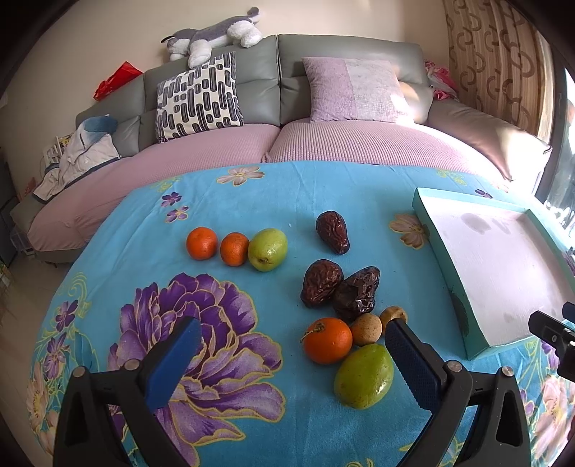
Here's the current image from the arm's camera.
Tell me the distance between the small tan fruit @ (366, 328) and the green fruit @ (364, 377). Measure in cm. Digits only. 4.1
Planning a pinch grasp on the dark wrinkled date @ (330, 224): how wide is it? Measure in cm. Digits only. 3.1
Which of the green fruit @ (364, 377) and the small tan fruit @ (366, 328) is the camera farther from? small tan fruit
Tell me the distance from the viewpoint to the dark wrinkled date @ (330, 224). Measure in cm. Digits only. 23.7
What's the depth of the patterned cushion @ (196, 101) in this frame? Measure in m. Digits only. 0.668
